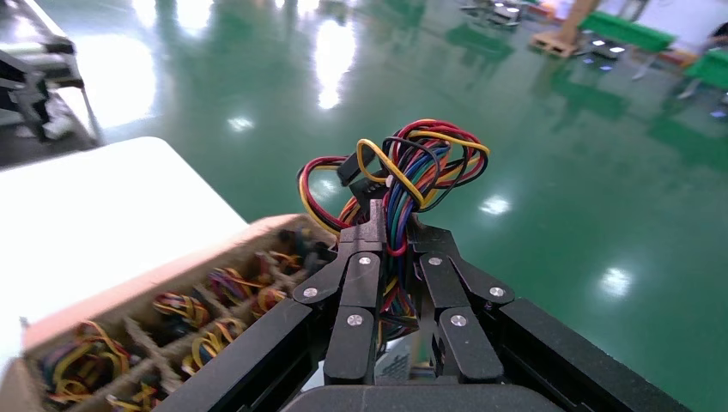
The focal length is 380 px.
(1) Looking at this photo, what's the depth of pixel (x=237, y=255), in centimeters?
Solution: 53.3 cm
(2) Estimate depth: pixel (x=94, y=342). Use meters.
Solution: 0.406 m
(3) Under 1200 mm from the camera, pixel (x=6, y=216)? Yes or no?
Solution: yes
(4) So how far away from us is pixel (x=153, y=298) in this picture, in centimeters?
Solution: 45.5 cm
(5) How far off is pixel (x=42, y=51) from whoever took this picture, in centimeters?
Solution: 107.5 cm
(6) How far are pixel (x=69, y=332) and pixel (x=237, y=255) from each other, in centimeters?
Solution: 20.3 cm
